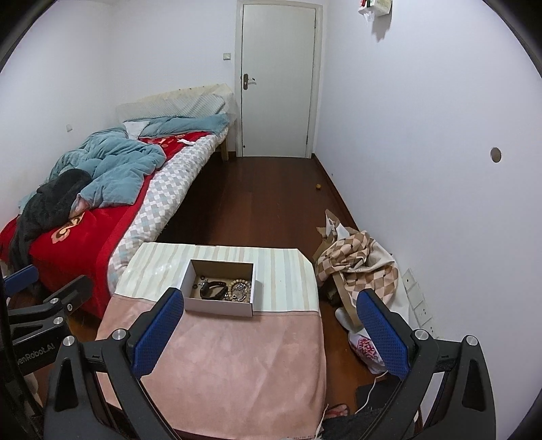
Prompt: How far is the surface at (430, 240) from where the picture was taken (meters)? Leave out the unit.
Response: 0.64

Prompt: How far is the surface at (159, 80) from where the picture was taken (meters)? Leave out the unit.
Response: 1.71

Prompt: How far is the surface at (219, 111) from where the picture was taken (meters)? Leave out the unit.
Response: 1.94

